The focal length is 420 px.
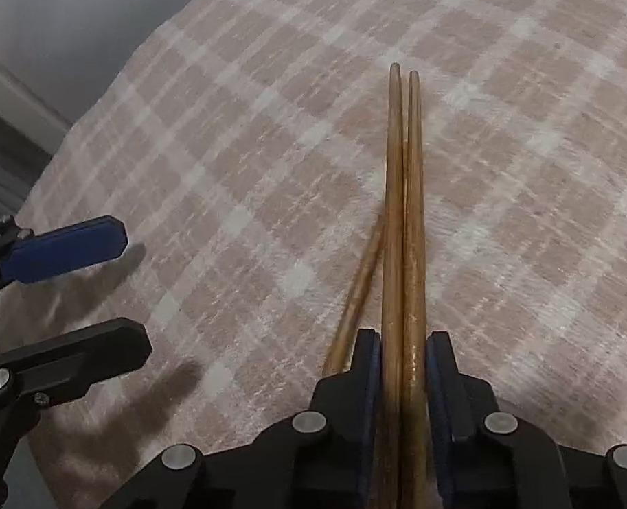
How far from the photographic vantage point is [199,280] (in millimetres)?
172

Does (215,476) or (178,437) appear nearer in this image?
(215,476)

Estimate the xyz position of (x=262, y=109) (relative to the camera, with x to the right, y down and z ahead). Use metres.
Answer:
(-0.026, -0.067, 0.190)

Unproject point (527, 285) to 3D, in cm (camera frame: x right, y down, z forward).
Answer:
(6.6, 1.0, 12.0)

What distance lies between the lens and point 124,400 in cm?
17.0

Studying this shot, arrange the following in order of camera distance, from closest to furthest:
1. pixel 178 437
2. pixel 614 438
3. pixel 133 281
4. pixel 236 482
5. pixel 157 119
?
pixel 236 482 → pixel 614 438 → pixel 178 437 → pixel 133 281 → pixel 157 119

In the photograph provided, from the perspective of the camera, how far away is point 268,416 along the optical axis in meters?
0.14

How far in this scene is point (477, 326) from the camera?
12.3 cm

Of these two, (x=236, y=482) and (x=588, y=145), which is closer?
(x=236, y=482)

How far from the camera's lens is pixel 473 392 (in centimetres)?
8.9

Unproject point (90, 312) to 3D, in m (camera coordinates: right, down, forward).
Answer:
(-0.117, 0.031, 0.196)

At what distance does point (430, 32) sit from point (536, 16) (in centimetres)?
5.0

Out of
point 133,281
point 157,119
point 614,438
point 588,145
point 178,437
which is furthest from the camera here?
point 157,119

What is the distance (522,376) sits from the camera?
0.368 feet

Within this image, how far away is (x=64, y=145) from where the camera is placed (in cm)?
26.8

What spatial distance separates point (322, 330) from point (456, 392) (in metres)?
0.06

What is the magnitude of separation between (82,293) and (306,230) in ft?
0.45

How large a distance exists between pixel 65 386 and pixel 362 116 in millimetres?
145

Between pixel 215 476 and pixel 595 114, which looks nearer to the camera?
pixel 215 476

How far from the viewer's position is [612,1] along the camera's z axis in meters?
0.14

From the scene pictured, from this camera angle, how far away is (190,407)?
0.509 feet

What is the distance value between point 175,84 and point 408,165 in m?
0.16

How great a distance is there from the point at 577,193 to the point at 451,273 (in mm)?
52
